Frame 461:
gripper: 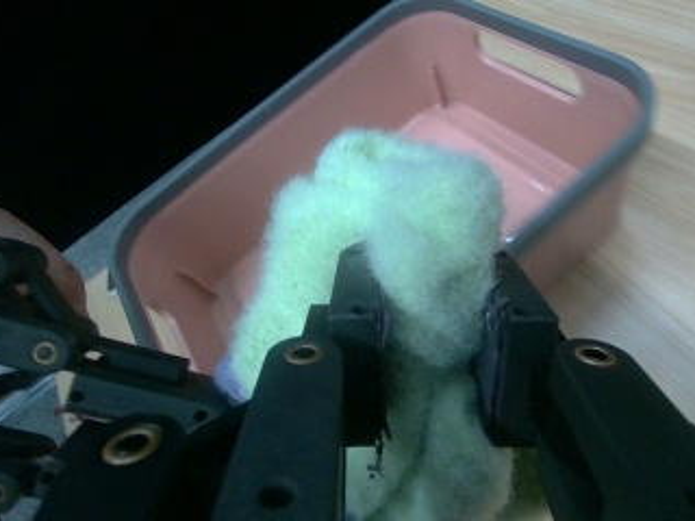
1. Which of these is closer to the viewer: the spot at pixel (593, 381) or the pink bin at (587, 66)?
spot at pixel (593, 381)
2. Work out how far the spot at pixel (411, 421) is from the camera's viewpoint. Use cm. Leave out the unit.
8.3
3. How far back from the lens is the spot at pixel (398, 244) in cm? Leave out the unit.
8.3
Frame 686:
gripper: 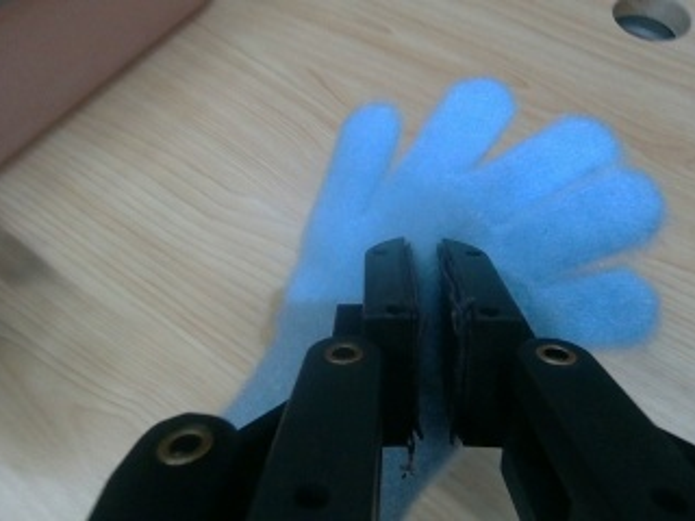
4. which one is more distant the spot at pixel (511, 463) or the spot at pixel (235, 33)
spot at pixel (235, 33)
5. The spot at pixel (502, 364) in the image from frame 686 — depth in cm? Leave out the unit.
7.6
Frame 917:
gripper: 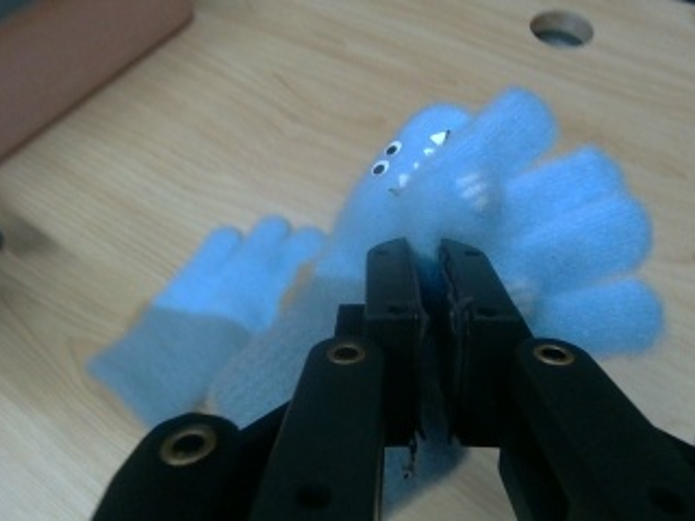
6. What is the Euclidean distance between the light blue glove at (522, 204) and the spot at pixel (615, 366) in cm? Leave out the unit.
16.3
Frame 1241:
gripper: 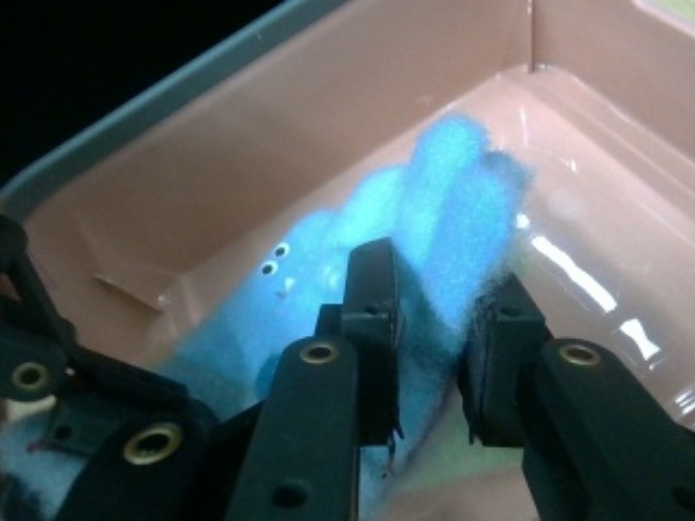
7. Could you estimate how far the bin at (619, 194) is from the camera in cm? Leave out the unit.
19.1
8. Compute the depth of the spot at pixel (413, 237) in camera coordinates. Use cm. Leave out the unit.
9.4
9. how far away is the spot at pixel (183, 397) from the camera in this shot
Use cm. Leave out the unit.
9.0
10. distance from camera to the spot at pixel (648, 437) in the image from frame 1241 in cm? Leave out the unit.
5.2
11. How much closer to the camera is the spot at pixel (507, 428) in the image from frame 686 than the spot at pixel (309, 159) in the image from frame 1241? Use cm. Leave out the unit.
15.6
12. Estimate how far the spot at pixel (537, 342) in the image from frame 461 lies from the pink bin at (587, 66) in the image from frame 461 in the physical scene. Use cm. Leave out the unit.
21.1
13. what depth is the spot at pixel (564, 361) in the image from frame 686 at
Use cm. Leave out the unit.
7.0
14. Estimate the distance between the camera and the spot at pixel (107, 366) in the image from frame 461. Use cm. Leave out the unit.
11.1
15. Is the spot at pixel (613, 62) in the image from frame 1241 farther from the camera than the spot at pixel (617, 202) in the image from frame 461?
No
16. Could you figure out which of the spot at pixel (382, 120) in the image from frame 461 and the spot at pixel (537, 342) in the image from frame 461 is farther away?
spot at pixel (382, 120) in the image from frame 461
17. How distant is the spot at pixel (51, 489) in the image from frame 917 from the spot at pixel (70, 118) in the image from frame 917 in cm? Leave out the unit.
24.9
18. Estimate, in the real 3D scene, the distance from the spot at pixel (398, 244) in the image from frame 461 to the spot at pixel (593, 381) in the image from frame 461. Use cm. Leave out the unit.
3.7
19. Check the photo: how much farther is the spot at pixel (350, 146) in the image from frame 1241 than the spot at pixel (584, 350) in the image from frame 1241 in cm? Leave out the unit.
16.5
